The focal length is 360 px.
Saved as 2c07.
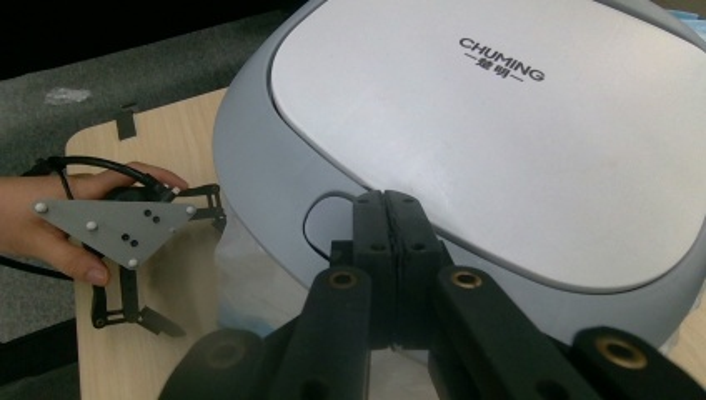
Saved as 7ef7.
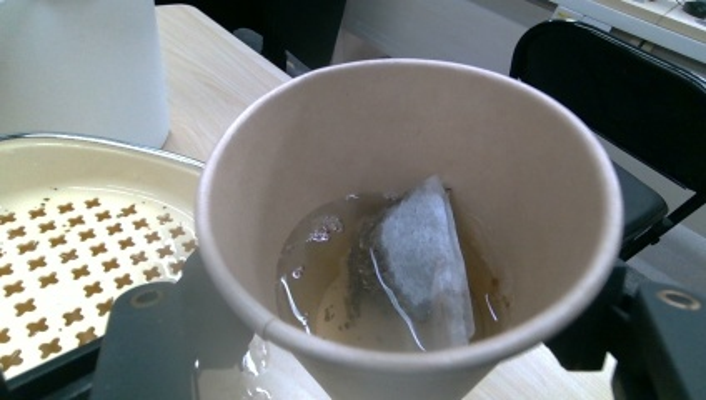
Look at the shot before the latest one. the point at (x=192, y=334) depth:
33.8 cm.
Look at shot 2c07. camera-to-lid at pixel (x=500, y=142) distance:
11.9 cm.
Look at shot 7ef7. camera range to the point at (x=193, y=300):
7.2 cm.
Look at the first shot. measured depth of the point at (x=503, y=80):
13.9 cm.
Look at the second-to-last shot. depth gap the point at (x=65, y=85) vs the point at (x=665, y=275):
130.6 cm.
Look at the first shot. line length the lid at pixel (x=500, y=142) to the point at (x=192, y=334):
32.9 cm.
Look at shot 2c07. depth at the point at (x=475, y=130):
12.3 cm.
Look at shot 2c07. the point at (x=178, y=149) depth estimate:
44.3 cm.
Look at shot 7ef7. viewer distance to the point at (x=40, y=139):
17.3 cm.
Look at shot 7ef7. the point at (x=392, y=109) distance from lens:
10.3 cm.
